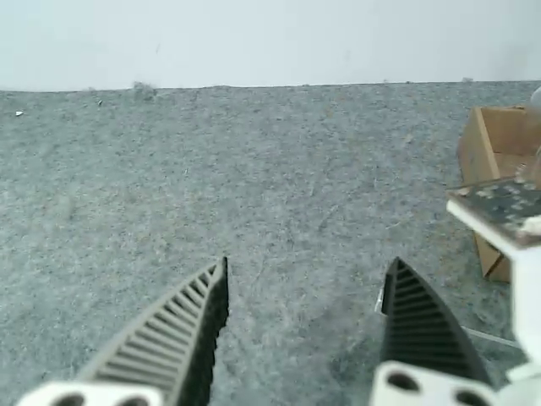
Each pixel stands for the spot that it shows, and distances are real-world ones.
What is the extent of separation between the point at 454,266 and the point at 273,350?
0.152m

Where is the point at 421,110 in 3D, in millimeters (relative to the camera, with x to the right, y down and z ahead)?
(174, -109, 439)

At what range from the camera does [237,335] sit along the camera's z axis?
0.270 m

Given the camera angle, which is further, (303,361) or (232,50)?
(232,50)

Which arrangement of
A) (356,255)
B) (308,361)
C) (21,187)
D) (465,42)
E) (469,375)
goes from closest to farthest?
(469,375), (308,361), (356,255), (21,187), (465,42)

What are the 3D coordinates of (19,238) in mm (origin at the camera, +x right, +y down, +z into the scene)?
(-220, 28, 336)

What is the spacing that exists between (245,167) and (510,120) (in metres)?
0.266

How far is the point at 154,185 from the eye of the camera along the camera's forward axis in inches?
14.38

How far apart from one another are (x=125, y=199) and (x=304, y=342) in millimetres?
206

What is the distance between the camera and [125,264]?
30.7 cm

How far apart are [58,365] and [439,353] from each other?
0.265m

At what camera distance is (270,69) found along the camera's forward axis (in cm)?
51.8

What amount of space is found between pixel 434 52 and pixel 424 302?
48.3cm

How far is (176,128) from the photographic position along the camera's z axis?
43.5cm

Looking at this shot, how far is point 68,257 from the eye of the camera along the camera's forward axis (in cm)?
31.6

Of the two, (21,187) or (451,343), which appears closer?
(451,343)

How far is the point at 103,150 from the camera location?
406 millimetres

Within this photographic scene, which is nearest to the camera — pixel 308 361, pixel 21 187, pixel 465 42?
pixel 308 361

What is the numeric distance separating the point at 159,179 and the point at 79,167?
90 mm

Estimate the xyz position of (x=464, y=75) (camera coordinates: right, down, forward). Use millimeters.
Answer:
(260, -173, 511)

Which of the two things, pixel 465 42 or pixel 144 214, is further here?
pixel 465 42

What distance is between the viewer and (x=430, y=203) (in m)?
0.339

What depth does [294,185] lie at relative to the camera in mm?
362
